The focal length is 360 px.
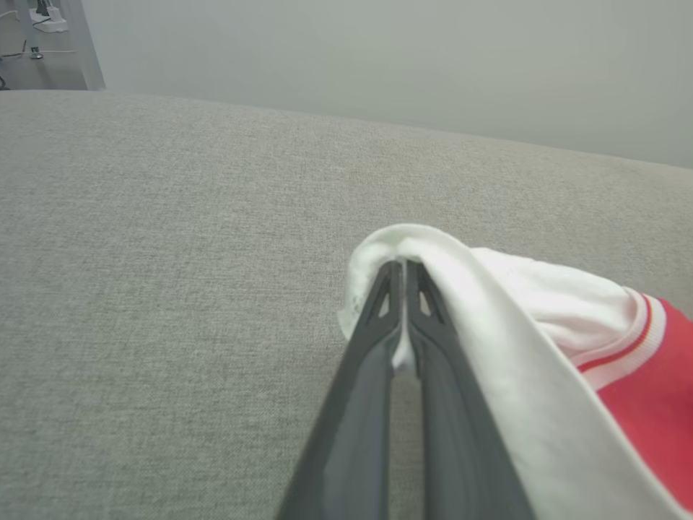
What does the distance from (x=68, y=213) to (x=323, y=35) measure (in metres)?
0.43

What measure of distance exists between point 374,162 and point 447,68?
1.154 feet

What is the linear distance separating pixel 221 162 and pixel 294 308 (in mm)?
137

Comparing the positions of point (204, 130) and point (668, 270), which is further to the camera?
point (204, 130)

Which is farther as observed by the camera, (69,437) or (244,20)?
(244,20)

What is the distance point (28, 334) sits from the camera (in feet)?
0.52

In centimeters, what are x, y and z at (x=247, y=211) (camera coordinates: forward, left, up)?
(22.4, 6.0, 3.0)

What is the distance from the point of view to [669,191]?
330 mm

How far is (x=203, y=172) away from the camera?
24.6 cm

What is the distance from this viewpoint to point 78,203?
21.5 cm

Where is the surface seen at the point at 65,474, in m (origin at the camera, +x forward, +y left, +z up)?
(0.128, 0.096, -0.073)

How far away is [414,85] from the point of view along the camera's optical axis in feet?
1.78

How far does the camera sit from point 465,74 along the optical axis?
52.6cm

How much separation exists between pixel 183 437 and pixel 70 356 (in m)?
0.06

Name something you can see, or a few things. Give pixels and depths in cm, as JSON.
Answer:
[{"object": "bare wall", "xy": [397, 57], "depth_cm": 51.5}]

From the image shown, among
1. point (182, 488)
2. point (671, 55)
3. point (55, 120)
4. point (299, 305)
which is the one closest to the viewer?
point (182, 488)

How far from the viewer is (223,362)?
0.16 m

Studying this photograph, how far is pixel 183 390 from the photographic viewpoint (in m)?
0.15
